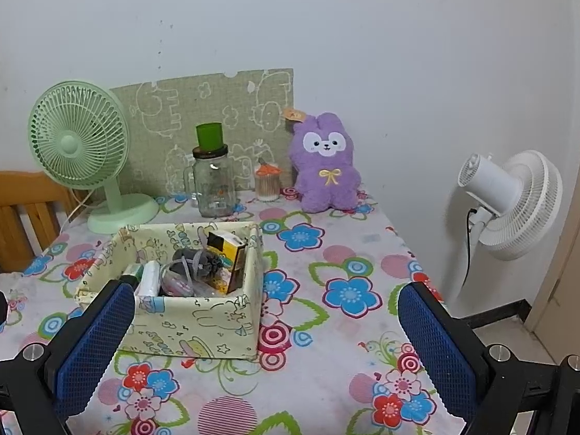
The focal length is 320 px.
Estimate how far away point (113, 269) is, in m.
0.37
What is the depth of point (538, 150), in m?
0.76
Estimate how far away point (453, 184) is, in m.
0.79
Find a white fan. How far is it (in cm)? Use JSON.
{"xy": [520, 194], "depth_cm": 57.7}
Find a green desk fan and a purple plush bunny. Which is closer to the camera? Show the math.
Green desk fan: at (79, 133), depth ≈ 48.7 cm
Purple plush bunny: at (321, 152), depth ≈ 64.0 cm
Depths: 48.7 < 64.0
Closer: green desk fan
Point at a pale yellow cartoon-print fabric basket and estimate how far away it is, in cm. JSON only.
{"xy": [168, 325], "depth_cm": 30.0}
